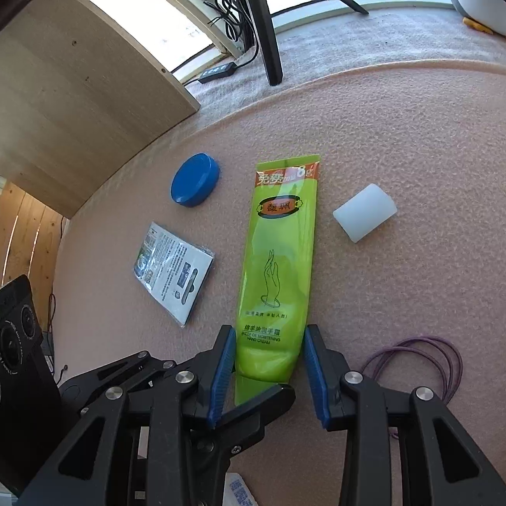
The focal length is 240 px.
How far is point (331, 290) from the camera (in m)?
0.12
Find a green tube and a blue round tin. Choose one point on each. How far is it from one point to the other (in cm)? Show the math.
Green tube: pixel (281, 269), depth ≈ 12.6 cm
Blue round tin: pixel (195, 180), depth ≈ 18.4 cm
Gap in the image plane ≈ 10.0 cm
Depth gap = 18.4 - 12.6 = 5.8 cm
Total distance = sqrt(gap in the image plane^2 + depth gap^2) = sqrt(10.0^2 + 5.8^2) = 11.6 cm
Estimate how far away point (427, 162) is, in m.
0.11
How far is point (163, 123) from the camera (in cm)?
25.8
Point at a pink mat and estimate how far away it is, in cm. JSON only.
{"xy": [442, 156], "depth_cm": 10.2}
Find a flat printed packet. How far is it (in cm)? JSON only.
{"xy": [174, 273], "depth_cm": 18.1}
